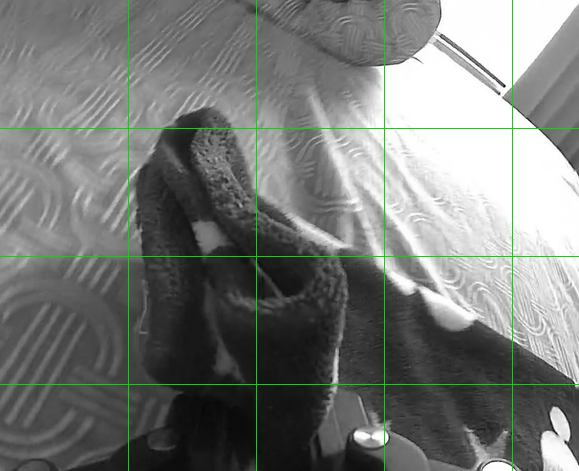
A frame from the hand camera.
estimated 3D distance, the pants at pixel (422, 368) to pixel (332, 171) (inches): 7.2
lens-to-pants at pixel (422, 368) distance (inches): 8.7
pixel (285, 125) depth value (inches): 14.6
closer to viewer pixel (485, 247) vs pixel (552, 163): pixel (485, 247)
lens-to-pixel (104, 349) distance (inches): 6.6
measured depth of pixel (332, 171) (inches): 13.7
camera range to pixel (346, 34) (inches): 22.7
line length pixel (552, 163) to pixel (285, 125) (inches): 40.6
